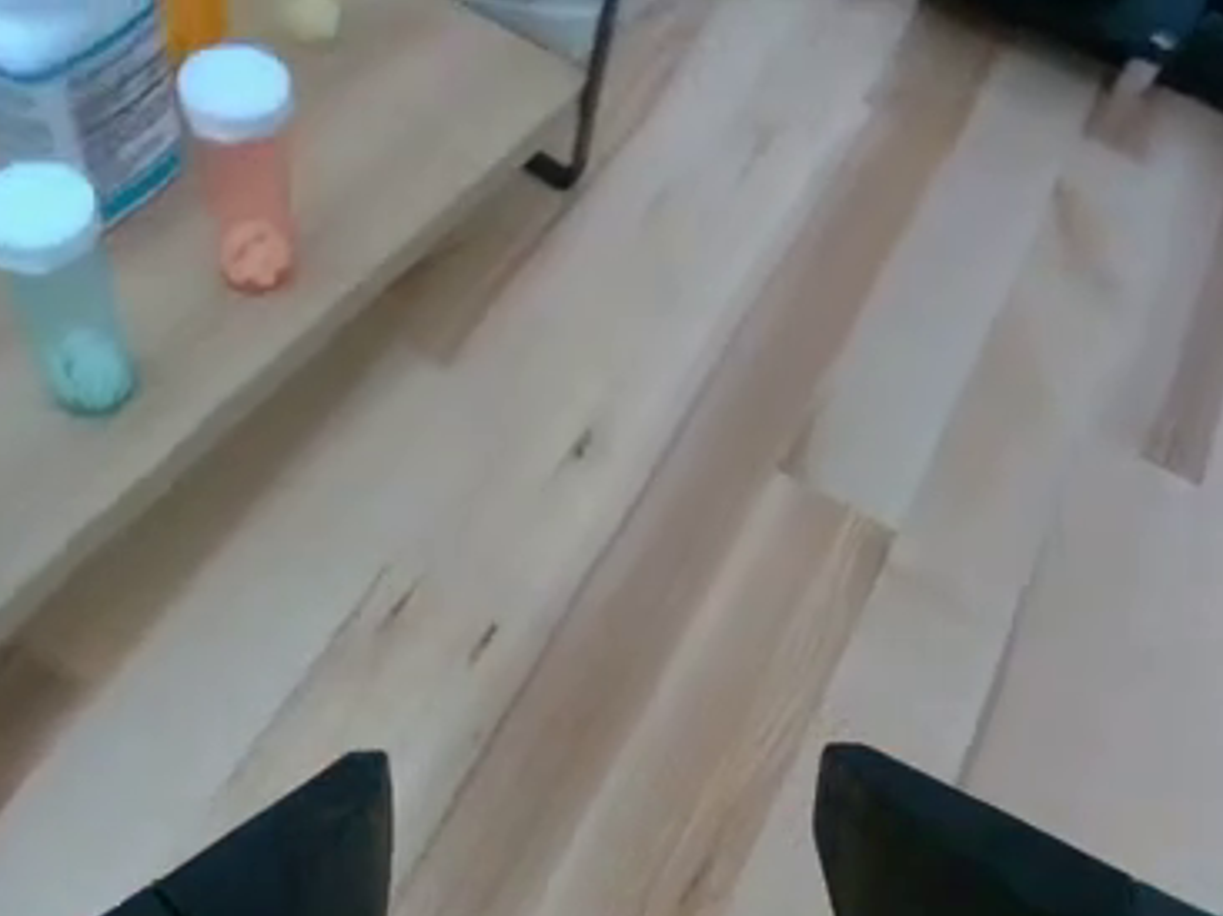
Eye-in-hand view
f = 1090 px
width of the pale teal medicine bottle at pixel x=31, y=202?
2.3 cm

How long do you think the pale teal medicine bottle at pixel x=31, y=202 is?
6.3 cm

